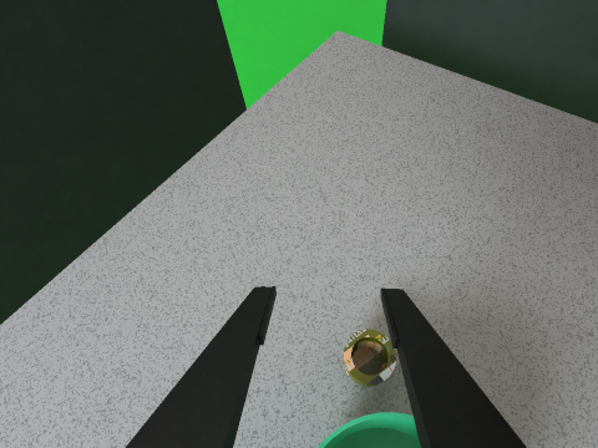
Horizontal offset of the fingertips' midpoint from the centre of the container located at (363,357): 2.7 cm
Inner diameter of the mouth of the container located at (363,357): 2.2 cm
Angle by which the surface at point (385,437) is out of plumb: 90°
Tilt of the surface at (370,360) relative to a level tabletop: 0°
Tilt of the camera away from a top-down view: 32°
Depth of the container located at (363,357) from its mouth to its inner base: 2.2 cm
